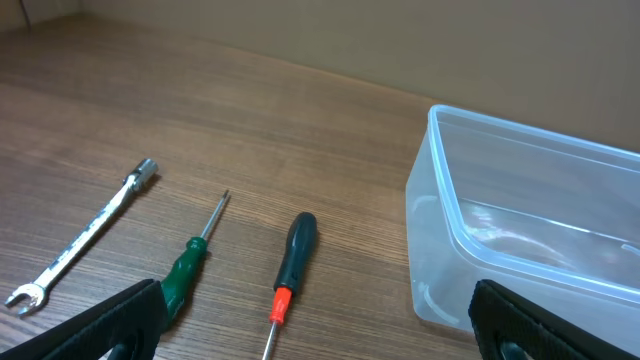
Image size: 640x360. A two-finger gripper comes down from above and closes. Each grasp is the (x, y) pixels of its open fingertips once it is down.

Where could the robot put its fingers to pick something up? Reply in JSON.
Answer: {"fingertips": [[112, 183], [150, 195]]}

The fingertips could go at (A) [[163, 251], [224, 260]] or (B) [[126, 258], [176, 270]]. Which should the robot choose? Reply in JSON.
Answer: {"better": "A", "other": "finger_hits_object"}

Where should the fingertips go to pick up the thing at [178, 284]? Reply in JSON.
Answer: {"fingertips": [[157, 270], [210, 280]]}

